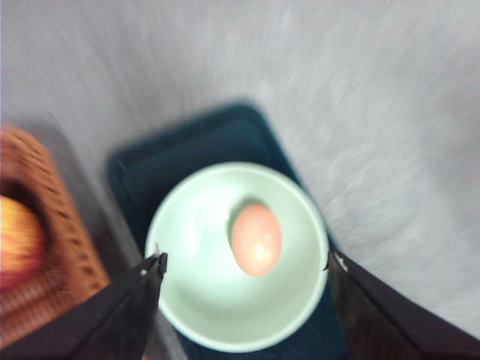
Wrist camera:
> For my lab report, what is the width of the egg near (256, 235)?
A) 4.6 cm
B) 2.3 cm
A
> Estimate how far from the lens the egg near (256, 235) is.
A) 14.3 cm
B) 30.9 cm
B
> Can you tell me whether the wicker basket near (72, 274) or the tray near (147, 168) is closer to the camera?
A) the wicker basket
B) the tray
A
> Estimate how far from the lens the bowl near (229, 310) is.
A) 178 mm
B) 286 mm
B
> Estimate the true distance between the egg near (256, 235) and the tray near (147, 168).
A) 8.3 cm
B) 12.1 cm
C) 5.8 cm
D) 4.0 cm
B
